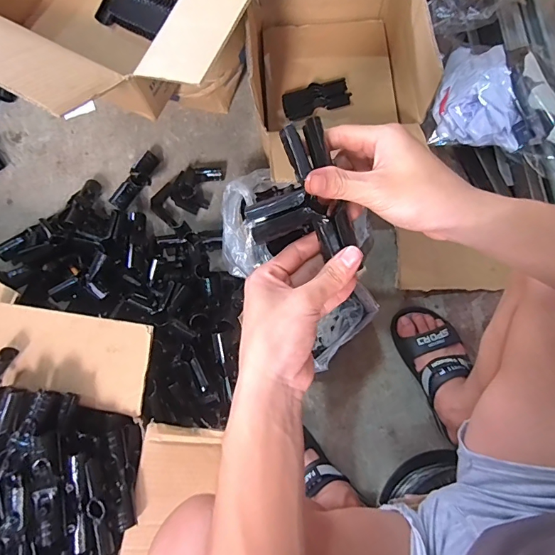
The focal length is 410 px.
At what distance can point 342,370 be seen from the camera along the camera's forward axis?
767mm

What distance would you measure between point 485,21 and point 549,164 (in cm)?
30.9

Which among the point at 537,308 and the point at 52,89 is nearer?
the point at 537,308

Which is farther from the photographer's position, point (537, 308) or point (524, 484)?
point (524, 484)

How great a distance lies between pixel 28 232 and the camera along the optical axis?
813mm

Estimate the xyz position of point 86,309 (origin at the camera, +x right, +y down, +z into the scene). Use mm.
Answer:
(-328, 53, 721)

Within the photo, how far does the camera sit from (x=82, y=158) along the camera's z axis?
0.857 metres

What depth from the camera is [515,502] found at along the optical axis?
472 mm

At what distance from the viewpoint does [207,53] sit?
550 mm

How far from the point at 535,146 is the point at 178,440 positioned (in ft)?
2.612

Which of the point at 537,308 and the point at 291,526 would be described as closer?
the point at 291,526

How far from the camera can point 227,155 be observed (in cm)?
84.2

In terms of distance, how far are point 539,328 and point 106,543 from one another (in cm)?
60.5

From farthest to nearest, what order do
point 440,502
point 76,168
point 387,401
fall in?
point 76,168 > point 387,401 > point 440,502

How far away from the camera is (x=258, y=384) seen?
292 mm

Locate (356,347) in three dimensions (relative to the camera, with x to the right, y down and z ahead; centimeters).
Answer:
(14.9, 12.9, 77.2)

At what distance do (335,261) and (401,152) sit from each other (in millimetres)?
98

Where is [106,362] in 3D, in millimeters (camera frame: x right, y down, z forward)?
(-256, 126, 636)

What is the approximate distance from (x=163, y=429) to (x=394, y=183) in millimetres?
524

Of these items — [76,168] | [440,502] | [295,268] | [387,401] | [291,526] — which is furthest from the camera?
[76,168]

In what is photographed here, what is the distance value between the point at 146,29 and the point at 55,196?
37.8 cm

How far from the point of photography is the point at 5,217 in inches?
33.04

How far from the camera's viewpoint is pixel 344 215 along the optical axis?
1.104 feet
